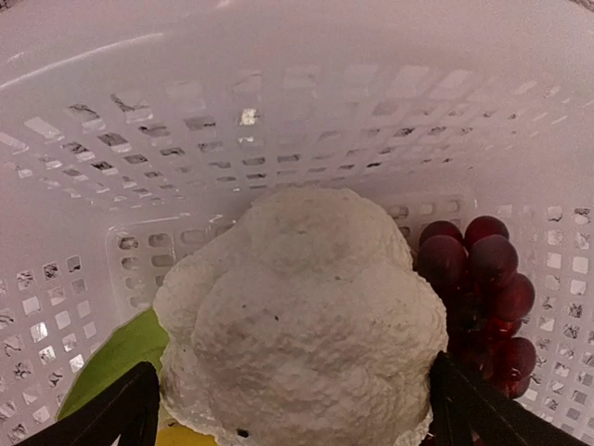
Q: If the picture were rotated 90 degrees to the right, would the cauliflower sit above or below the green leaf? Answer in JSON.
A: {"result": "below"}
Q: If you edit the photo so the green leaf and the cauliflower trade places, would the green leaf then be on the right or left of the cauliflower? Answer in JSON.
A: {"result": "right"}
